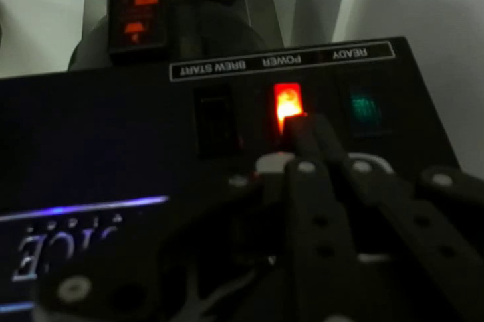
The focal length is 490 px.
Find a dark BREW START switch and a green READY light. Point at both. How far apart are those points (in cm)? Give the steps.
Dark BREW START switch: pixel (217, 121), depth ≈ 18.6 cm
Green READY light: pixel (365, 109), depth ≈ 18.6 cm
Offset in the image plane ≈ 5.7 cm
Depth offset = 18.6 - 18.6 = 0.0 cm
Straight-line distance = sqrt(offset in the image plane^2 + depth offset^2) = sqrt(5.7^2 + 0.0^2) = 5.7 cm
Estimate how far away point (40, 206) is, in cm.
16.8
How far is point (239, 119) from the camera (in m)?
0.186
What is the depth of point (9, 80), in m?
0.201
